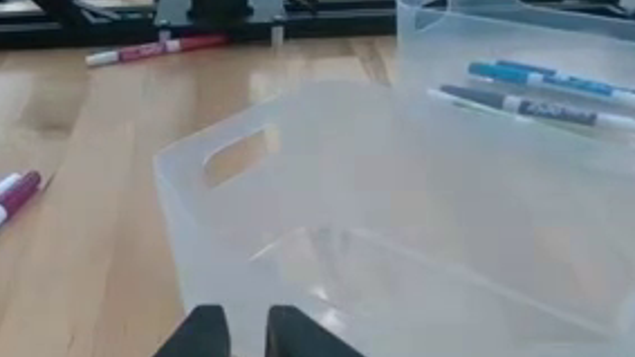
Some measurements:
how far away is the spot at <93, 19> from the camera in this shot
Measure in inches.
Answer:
29.0
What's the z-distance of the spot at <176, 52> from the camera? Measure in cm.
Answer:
72.1
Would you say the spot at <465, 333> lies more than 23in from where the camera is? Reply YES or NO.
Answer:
NO.
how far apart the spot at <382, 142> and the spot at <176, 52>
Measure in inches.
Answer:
15.8
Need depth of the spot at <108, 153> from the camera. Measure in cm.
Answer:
51.0
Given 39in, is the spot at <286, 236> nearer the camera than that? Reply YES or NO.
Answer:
YES.
